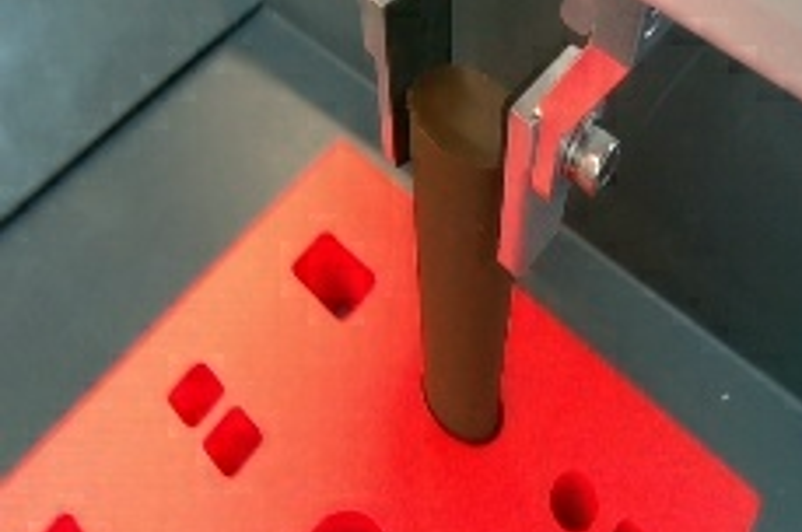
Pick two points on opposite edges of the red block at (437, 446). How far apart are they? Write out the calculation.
Real size ≈ 26.6 cm
Edges: (40, 446), (702, 446)
Size in pixels = 702 - 40 = 662 px
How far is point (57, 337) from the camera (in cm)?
29.4
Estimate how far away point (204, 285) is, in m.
0.251
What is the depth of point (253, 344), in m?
0.238
